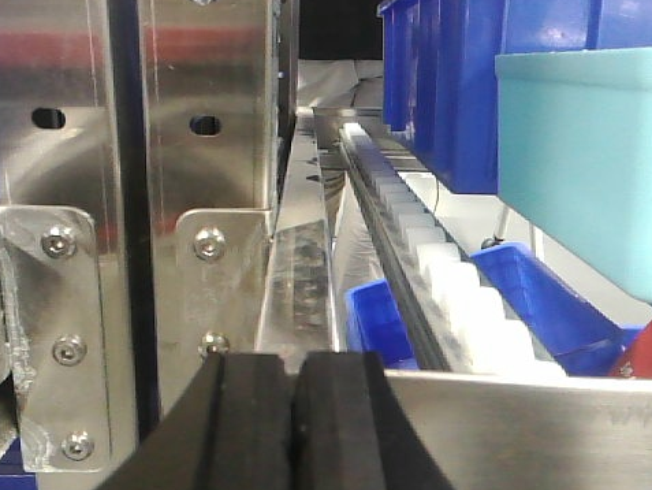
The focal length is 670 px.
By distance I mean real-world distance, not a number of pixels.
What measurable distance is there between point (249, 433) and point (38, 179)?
0.177 metres

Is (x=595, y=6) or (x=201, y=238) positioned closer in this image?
(x=201, y=238)

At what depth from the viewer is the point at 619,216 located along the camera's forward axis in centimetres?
30.5

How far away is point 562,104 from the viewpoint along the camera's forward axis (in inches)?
14.35

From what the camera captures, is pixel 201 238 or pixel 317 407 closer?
pixel 317 407

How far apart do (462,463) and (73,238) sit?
0.166 m

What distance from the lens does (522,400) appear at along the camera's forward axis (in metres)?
0.175

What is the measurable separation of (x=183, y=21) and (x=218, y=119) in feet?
0.130

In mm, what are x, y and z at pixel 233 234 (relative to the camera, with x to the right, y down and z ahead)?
(-40, -4, 287)

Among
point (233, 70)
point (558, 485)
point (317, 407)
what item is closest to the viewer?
point (317, 407)

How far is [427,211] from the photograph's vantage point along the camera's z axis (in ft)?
1.403

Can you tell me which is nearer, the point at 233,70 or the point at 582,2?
the point at 233,70

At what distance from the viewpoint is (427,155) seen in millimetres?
607

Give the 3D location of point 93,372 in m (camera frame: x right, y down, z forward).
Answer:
(-0.101, 0.056, 0.294)

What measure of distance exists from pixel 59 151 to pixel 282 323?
0.097 meters

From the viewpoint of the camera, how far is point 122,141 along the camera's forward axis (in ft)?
0.818

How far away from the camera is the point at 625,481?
0.183 metres

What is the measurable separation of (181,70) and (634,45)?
33.6 centimetres

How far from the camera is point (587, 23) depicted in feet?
1.492

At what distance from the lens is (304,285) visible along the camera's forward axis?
0.257 m

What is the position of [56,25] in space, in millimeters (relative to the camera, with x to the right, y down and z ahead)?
(-92, -75, 223)

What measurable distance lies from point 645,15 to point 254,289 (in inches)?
12.93

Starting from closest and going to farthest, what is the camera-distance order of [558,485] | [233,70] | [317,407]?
[317,407] → [558,485] → [233,70]
